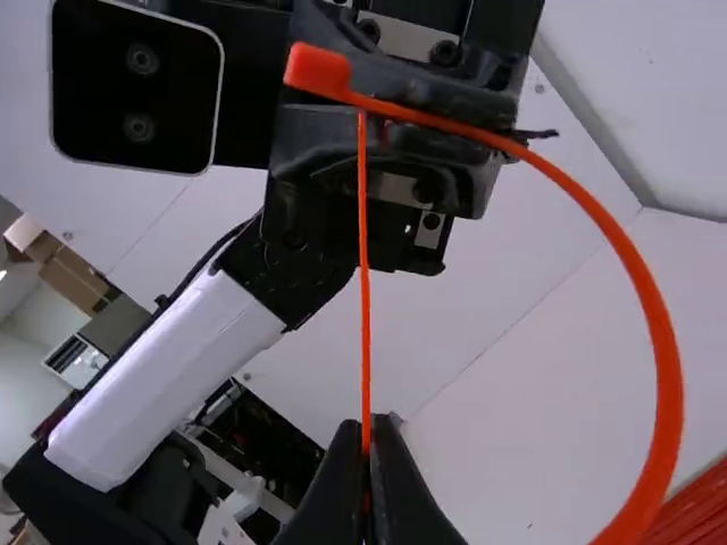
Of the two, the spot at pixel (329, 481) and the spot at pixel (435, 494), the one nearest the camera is the spot at pixel (329, 481).
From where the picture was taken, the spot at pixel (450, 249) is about 0.812m away.
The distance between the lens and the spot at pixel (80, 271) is 2.485m.
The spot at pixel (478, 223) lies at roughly 0.802m from the camera.
